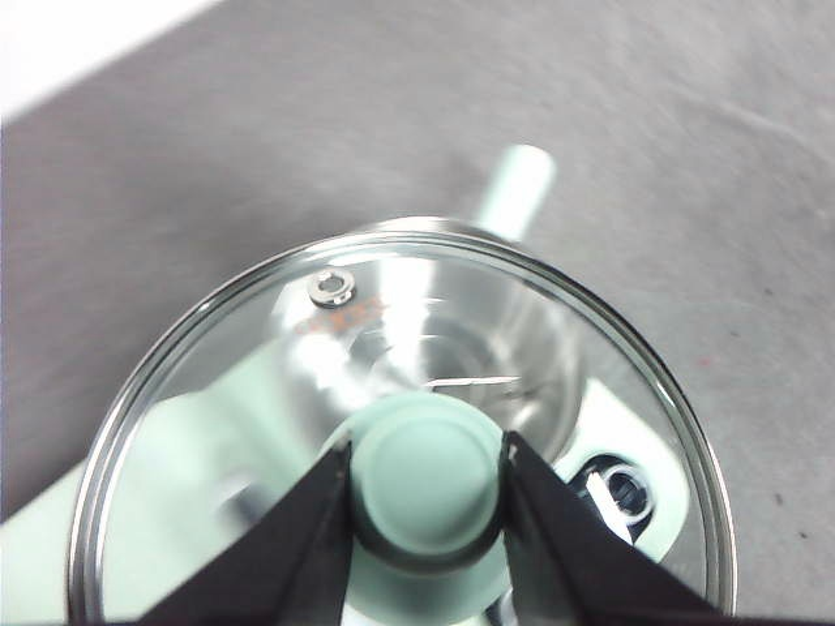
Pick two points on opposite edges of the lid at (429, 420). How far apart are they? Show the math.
Actual size ≈ 15.5 cm
Edges: (106, 420), (694, 420)
Apparent size = 694 - 106 = 588 px
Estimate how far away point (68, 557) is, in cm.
13.8
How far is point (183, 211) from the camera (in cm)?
47.2
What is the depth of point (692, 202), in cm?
51.4
